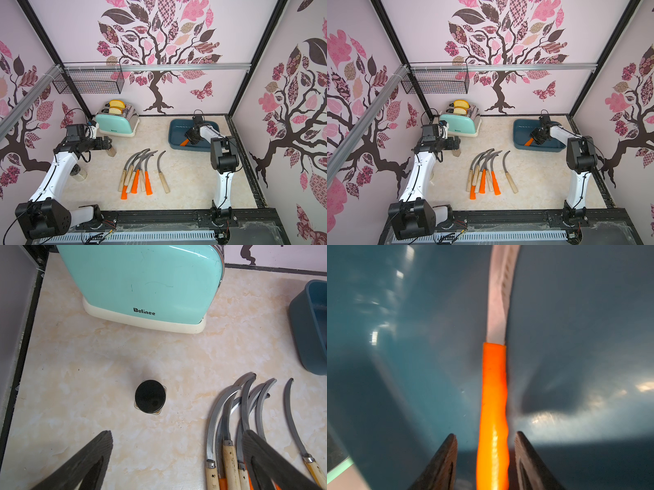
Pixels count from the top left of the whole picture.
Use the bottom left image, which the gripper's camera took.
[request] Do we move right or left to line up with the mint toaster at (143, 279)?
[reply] left
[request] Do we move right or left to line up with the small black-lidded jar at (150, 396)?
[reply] left
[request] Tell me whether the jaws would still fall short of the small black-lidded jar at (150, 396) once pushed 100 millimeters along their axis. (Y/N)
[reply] N
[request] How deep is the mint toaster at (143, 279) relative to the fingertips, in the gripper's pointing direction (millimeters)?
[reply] 173
